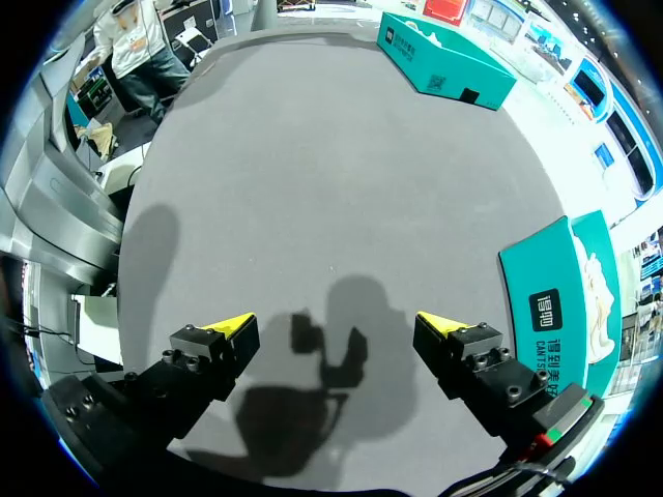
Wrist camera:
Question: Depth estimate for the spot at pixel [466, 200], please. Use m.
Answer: 0.31m

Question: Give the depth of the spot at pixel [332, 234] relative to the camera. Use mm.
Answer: 272mm

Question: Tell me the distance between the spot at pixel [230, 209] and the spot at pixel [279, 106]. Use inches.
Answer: 9in

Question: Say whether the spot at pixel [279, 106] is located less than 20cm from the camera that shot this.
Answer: No

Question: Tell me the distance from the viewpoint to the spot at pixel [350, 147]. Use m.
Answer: 0.33m

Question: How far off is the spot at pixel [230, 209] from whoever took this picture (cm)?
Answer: 27cm

